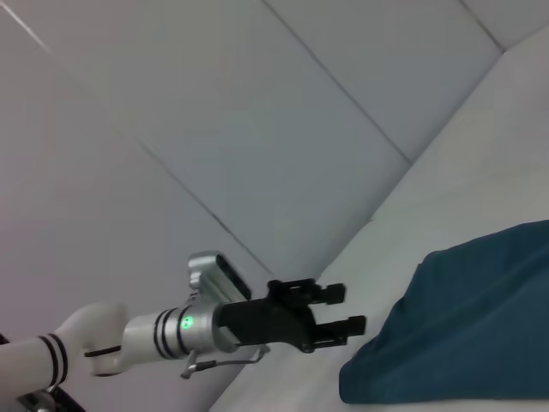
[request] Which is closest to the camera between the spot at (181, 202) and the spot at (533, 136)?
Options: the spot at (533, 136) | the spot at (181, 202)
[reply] the spot at (533, 136)
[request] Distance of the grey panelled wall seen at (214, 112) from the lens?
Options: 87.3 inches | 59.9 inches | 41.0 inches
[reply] 41.0 inches
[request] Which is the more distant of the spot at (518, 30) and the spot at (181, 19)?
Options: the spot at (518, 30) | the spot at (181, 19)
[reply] the spot at (518, 30)
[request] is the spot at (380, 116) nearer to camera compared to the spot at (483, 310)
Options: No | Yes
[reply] No
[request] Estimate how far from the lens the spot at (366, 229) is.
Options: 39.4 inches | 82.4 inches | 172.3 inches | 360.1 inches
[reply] 39.4 inches
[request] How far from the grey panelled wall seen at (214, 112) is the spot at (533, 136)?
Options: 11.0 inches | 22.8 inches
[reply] 22.8 inches
